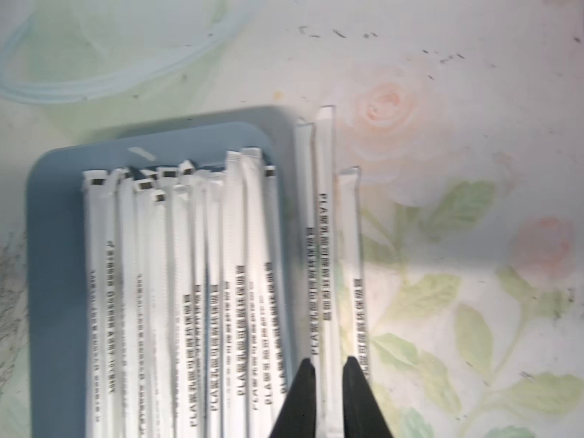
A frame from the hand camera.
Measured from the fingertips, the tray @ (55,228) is 234 millimetres away.
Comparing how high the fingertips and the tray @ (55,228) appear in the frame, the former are lower.
